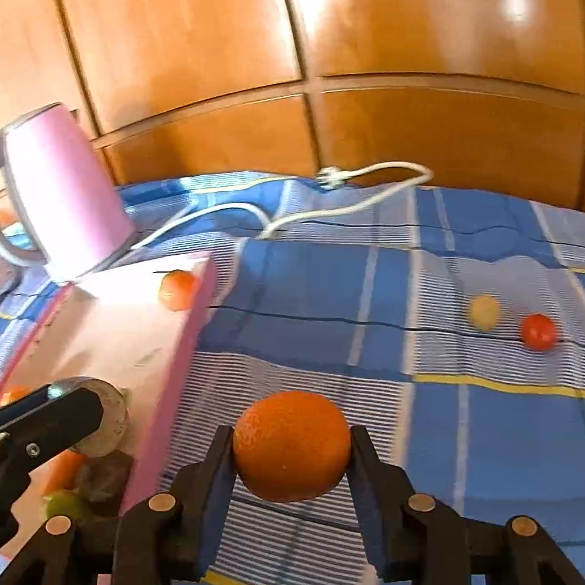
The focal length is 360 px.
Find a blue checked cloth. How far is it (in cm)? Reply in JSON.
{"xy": [373, 300], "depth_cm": 28.2}
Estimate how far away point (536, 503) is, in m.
0.14
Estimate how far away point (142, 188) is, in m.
0.52
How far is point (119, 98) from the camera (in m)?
0.43
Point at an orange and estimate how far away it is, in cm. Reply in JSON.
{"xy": [293, 436], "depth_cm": 9.9}
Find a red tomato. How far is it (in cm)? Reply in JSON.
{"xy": [539, 334], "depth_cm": 21.0}
